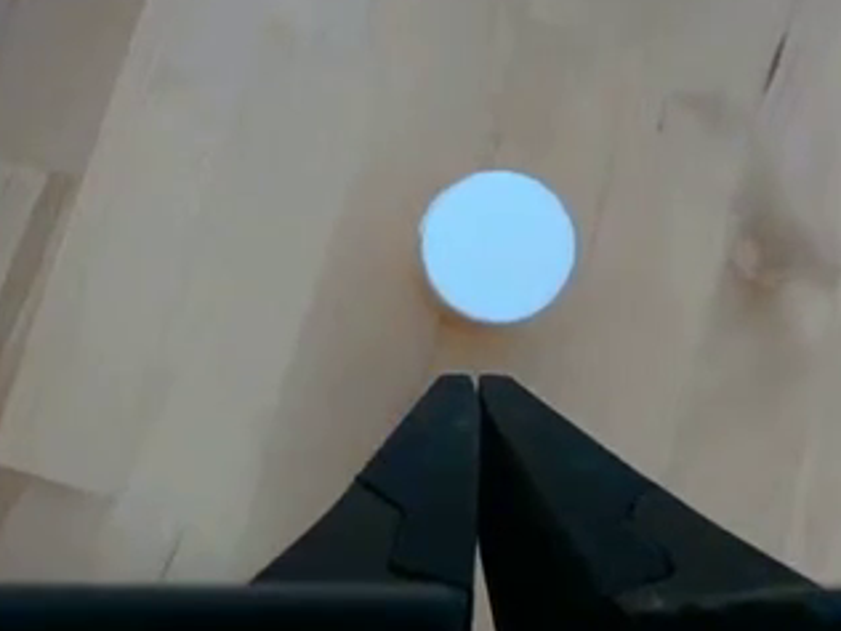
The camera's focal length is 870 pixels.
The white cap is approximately 0.05 m in width.
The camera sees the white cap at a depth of 0.25 m.
